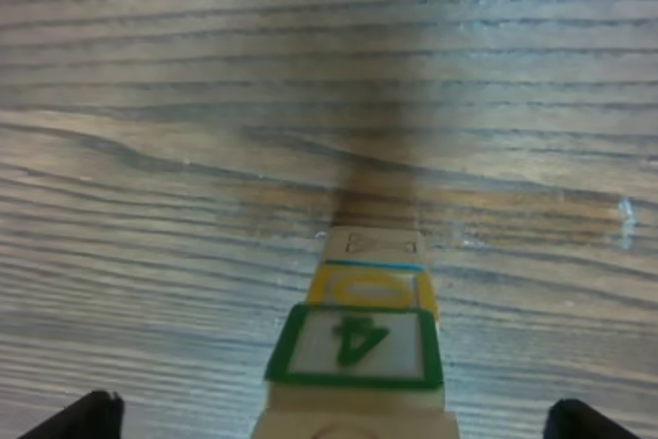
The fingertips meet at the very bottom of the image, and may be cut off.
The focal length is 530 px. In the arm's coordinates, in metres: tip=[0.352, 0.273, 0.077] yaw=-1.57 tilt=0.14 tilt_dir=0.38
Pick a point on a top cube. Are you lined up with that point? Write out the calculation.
Top cube: at (392, 248)
Going straight down, the gripper lands at: (347, 423)
Error right in the picture ~ 0.009 m
Error up in the picture ~ 0.010 m
Picture right, in the arm's axes = (cos(yaw), sin(yaw)) = (cos(-1.57), sin(-1.57)) = (0.001, -1.000)
Picture up, in the arm's axes = (-sin(yaw), cos(yaw)) = (1.000, 0.001)
Move = error right * picture right + error up * picture up = 0.009 * (0.001, -1.000) + 0.010 * (1.000, 0.001) = (0.010, -0.009) m
New position = tip + move = (0.352, 0.273) + (0.010, -0.009) = (0.362, 0.264) m
Distance to move = sqrt(0.010**2 + (-0.009)**2) = 0.013 m
Lined up (within 0.02 m)? 0.013 < 0.02, so yes
